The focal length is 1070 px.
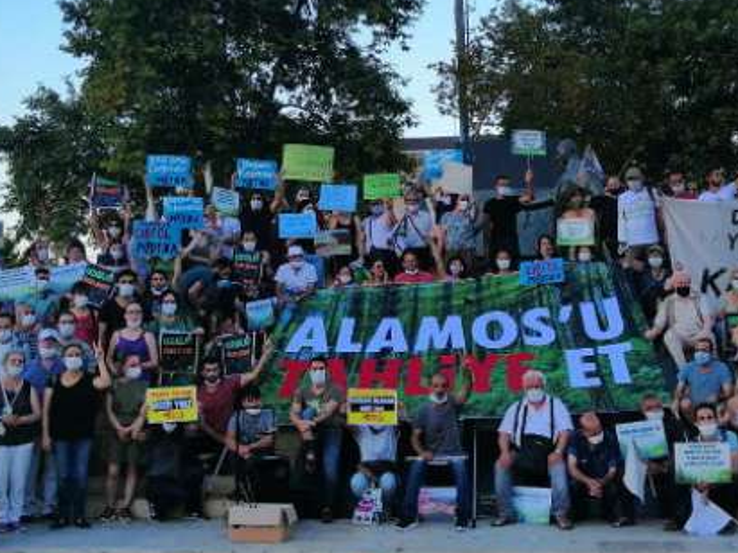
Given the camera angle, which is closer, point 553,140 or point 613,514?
point 613,514

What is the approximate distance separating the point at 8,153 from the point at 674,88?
1907cm

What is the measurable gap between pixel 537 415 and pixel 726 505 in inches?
82.9

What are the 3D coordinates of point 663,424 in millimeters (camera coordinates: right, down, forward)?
(3058, 1537, 11076)

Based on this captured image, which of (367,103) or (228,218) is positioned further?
(367,103)

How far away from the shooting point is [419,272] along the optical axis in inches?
571

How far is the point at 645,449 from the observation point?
1101 cm

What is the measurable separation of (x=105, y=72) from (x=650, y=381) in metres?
14.8

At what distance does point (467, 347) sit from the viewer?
510 inches

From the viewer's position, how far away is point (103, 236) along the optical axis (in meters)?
16.8

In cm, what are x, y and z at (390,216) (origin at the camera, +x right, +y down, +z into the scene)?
(32, -90, 1584)

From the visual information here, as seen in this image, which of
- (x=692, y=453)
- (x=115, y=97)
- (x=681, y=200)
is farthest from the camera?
(x=115, y=97)

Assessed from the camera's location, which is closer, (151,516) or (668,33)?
(151,516)

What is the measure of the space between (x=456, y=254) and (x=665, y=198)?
3.05m

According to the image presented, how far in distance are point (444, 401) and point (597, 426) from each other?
1644 mm

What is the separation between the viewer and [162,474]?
1181 centimetres

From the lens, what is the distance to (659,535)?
34.6 feet

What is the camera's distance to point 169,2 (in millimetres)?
21427

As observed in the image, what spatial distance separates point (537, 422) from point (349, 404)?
2.04m

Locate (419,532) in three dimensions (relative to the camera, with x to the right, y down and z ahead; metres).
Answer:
(0.51, 2.60, 10.93)

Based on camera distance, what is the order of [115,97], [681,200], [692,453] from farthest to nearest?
[115,97], [681,200], [692,453]

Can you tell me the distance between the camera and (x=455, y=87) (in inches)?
1128

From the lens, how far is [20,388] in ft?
38.2
